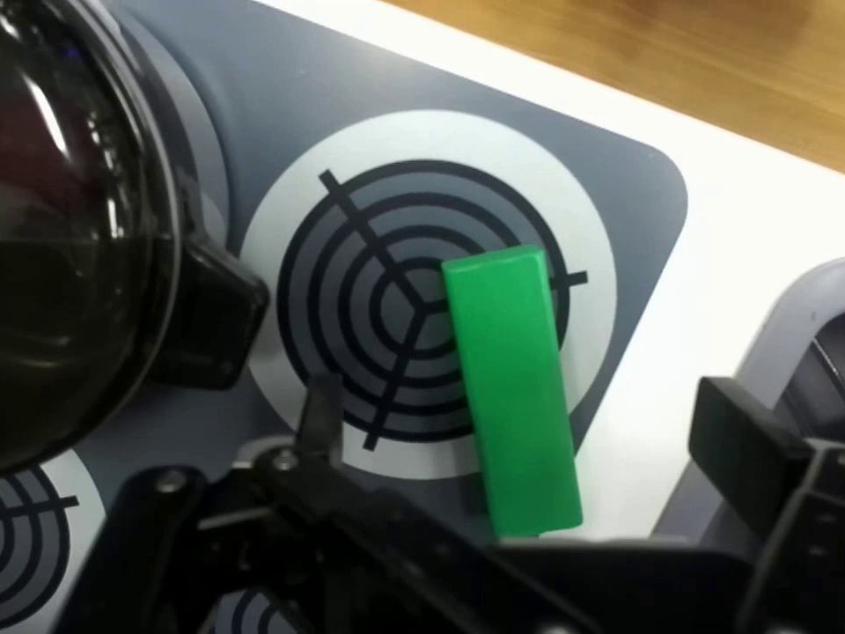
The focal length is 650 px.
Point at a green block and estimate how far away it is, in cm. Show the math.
Location: (514, 387)
Edges: (467, 402), (563, 384)
Size in the image = sqrt((563 - 467)^2 + (402 - 384)^2) = 98 px
Real size: about 2.9 cm
Depth = focal length * real size / size in the image = 650 * 2.9 / 98 = 19.2 cm
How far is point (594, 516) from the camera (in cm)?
22.2
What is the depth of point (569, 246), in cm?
19.6
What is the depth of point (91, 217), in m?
0.13
